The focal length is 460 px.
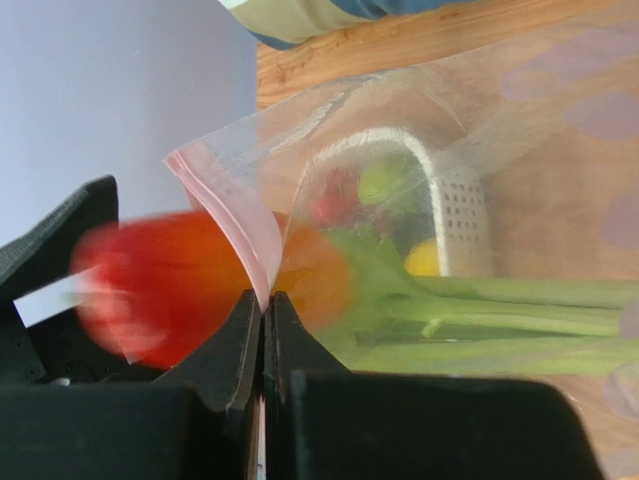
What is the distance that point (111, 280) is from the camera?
0.14 metres

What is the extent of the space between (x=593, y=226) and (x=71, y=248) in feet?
1.02

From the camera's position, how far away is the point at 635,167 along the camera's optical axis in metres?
0.32

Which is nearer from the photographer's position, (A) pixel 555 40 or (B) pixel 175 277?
(B) pixel 175 277

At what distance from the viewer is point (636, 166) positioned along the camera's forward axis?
0.32m

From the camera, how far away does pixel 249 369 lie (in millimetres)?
81

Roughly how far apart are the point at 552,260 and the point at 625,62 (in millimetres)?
146

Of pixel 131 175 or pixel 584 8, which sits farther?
pixel 131 175

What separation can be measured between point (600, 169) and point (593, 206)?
25 millimetres

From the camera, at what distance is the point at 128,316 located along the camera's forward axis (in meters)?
0.14

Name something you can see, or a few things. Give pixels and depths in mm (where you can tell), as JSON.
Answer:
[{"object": "green leek-like stalk", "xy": [508, 317]}, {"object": "fruit", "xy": [156, 290], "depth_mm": 147}]

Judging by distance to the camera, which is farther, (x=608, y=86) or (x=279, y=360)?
(x=608, y=86)

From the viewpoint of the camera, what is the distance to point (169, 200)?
867mm

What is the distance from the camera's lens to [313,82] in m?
0.69

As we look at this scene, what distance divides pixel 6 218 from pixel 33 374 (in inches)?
26.94

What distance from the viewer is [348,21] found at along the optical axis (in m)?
0.52

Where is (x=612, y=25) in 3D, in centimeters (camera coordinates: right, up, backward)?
(20.3, 15.0, -34.5)

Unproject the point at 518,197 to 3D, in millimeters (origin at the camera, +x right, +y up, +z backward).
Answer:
(126, 27, -311)
